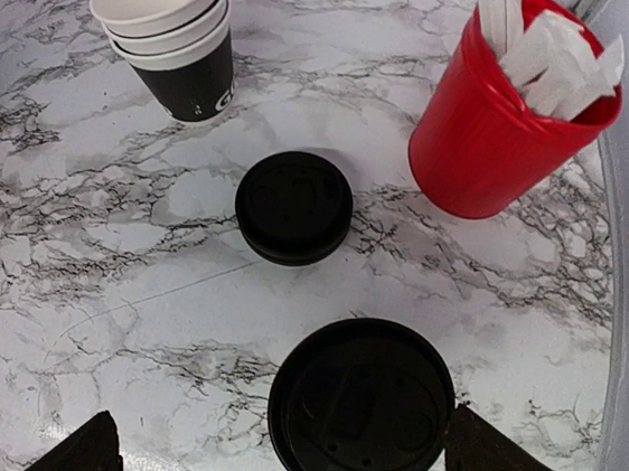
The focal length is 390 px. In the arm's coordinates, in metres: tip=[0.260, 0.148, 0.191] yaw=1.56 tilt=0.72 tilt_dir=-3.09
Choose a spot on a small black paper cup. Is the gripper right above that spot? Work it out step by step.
Small black paper cup: at (189, 79)
Where the gripper would land: (289, 404)
Offset right in the image ≈ -0.068 m
Offset up in the image ≈ 0.203 m
Image right, in the arm's axes = (cos(yaw), sin(yaw)) = (cos(1.56), sin(1.56)) = (0.011, 1.000)
Image up, in the arm's axes = (-sin(yaw), cos(yaw)) = (-1.000, 0.011)
Move = offset right × image right + offset up × image up = -0.068 × (0.011, 1.000) + 0.203 × (-1.000, 0.011) = (-0.204, -0.066) m
Goal = tip + move = (0.260, 0.148) + (-0.204, -0.066) = (0.056, 0.082) m
Length of the move = √((-0.204)² + (-0.066)²) = 0.214 m
Lined up (within 0.02 m)? 0.214 ≥ 0.02, so no
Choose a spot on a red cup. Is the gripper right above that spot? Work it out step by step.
Red cup: at (480, 147)
Where the gripper would land: (289, 404)
Offset right in the image ≈ 0.116 m
Offset up in the image ≈ 0.133 m
Image right, in the arm's axes = (cos(yaw), sin(yaw)) = (cos(1.56), sin(1.56)) = (0.011, 1.000)
Image up, in the arm's axes = (-sin(yaw), cos(yaw)) = (-1.000, 0.011)
Move = offset right × image right + offset up × image up = 0.116 × (0.011, 1.000) + 0.133 × (-1.000, 0.011) = (-0.132, 0.117) m
Goal = tip + move = (0.260, 0.148) + (-0.132, 0.117) = (0.128, 0.265) m
Length of the move = √((-0.132)² + 0.117²) = 0.176 m
Lined up (within 0.02 m)? 0.176 ≥ 0.02, so no
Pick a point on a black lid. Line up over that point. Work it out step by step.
Black lid: at (293, 197)
Where the gripper would land: (289, 404)
Offset right in the image ≈ 0.003 m
Offset up in the image ≈ 0.130 m
Image right, in the arm's axes = (cos(yaw), sin(yaw)) = (cos(1.56), sin(1.56)) = (0.011, 1.000)
Image up, in the arm's axes = (-sin(yaw), cos(yaw)) = (-1.000, 0.011)
Move = offset right × image right + offset up × image up = 0.003 × (0.011, 1.000) + 0.130 × (-1.000, 0.011) = (-0.130, 0.004) m
Goal = tip + move = (0.260, 0.148) + (-0.130, 0.004) = (0.130, 0.152) m
Length of the move = √((-0.130)² + 0.004²) = 0.130 m
Lined up before moving (within 0.02 m)? 0.130 ≥ 0.02, so no
